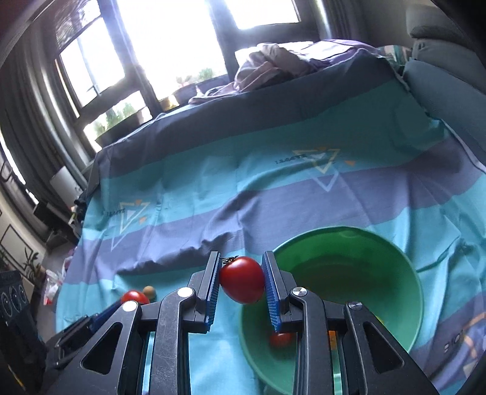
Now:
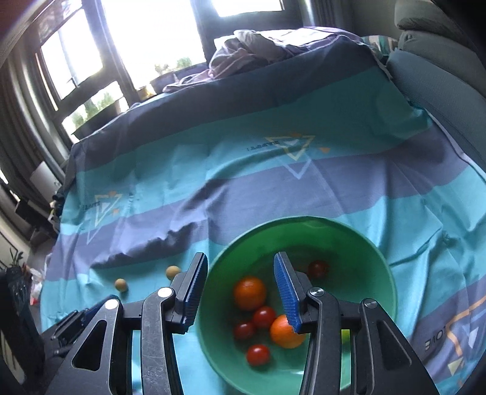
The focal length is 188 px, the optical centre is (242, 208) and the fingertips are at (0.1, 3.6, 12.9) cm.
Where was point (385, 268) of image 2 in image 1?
[413, 274]
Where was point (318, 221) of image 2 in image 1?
[352, 231]
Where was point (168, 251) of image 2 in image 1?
[201, 260]
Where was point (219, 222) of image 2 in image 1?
[253, 233]
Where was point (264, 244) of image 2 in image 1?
[301, 254]
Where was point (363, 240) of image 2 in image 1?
[393, 248]
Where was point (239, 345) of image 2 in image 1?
[274, 353]
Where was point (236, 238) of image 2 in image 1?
[276, 248]
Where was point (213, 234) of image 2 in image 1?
[249, 244]
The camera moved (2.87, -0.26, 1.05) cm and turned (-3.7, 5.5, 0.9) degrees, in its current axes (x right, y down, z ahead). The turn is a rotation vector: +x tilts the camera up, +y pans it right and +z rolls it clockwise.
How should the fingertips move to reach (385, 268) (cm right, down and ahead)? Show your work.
Match in image 1: (413, 274)
Lens distortion: too large to triangulate
Depth by eye ~ 14.0 cm
Right of the camera ~ 14.4 cm
Down from the camera ~ 6.0 cm
Offset = (right, down, depth) - fingertips = (14.4, 6.0, 14.0) - (0.1, 3.6, 12.9) = (14.3, 2.4, 1.1) cm
If I closed now, would that point be between the fingertips? no
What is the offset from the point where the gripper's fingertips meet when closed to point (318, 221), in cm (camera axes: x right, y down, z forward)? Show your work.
Match in image 1: (352, 231)
Lens distortion: too large to triangulate
Depth by eye ~ 20.9 cm
Right of the camera ~ 9.1 cm
Down from the camera ~ 1.6 cm
Offset = (right, down, depth) - fingertips = (9.1, 1.6, 20.9) - (0.1, 3.6, 12.9) = (9.0, -2.0, 8.0) cm
If I closed now, would that point be between the fingertips? no
